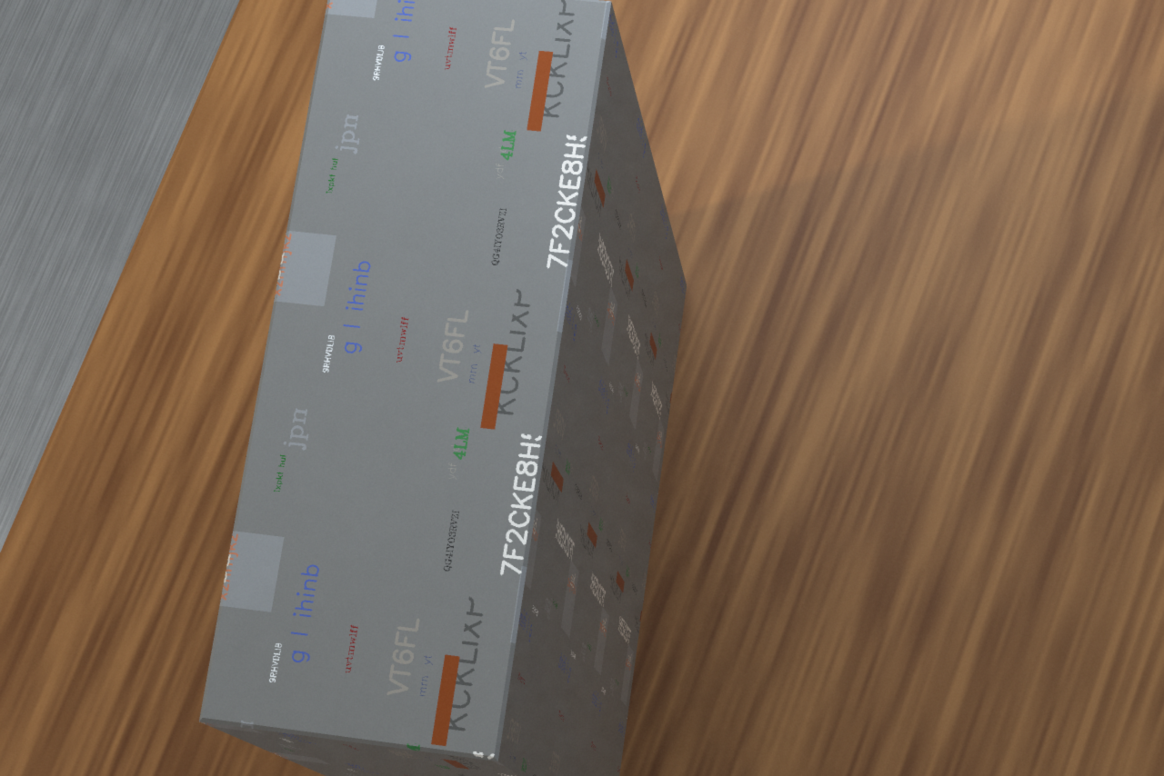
How far away from the viewer does point <873, 54> sit?
73.3 centimetres

Determine the distance from point <357, 458> to point <371, 144>.
6.9 centimetres

How far away does point <357, 458> sit from the point where this was shot?
49.9 centimetres

Tell me the distance from the viewpoint to point <990, 171>.
71.9 centimetres

What is the distance between the camera and point <191, 673>?
71.0 centimetres

In this picture, how far from the camera is point <677, 384>?
71.4 centimetres

